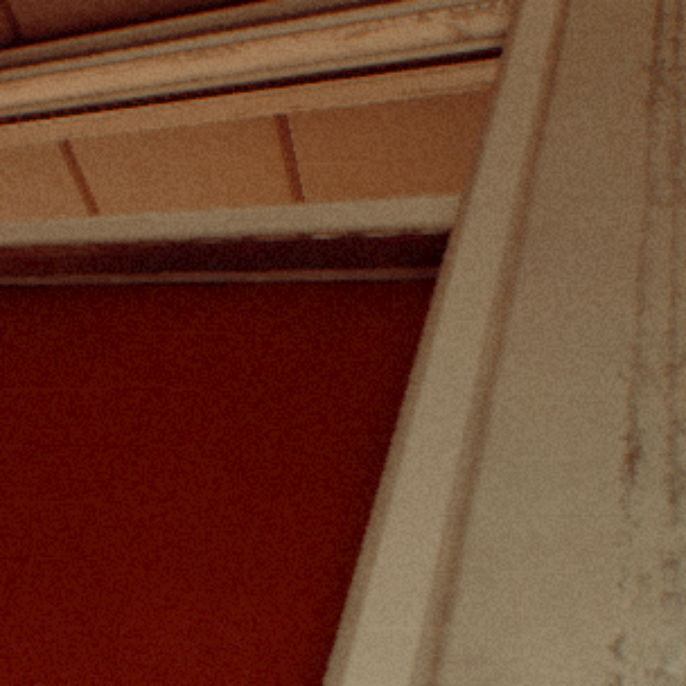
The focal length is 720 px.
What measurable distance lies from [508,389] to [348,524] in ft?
0.59

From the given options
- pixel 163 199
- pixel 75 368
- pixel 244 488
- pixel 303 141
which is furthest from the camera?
pixel 163 199

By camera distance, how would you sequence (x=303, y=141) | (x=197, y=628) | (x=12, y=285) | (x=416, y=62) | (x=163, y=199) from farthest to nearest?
(x=163, y=199)
(x=303, y=141)
(x=416, y=62)
(x=12, y=285)
(x=197, y=628)

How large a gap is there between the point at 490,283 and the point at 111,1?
112 cm

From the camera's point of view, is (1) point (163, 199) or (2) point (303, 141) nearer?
(2) point (303, 141)

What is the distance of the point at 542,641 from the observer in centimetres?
47

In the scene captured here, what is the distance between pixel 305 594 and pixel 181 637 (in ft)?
0.38

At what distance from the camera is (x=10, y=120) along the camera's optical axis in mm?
1570

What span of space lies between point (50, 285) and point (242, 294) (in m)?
0.31

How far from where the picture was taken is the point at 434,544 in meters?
0.54

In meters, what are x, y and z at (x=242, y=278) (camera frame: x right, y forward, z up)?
(-0.13, 0.96, 0.08)

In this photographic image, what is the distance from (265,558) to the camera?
2.08 feet

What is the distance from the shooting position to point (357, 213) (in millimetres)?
915

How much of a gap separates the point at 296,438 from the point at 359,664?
0.30 meters

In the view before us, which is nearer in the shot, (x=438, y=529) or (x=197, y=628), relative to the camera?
(x=438, y=529)

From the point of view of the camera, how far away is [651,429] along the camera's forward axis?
591 mm

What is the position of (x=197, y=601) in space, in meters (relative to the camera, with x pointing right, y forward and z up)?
(-0.13, 0.61, -0.23)

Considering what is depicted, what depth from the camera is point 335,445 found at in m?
0.73

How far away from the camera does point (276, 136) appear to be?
1.61m

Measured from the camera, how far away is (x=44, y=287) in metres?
1.05

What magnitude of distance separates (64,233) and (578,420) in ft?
2.44

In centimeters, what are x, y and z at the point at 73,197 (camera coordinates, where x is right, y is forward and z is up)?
(-68, 183, 36)

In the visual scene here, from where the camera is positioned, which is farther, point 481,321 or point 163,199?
point 163,199
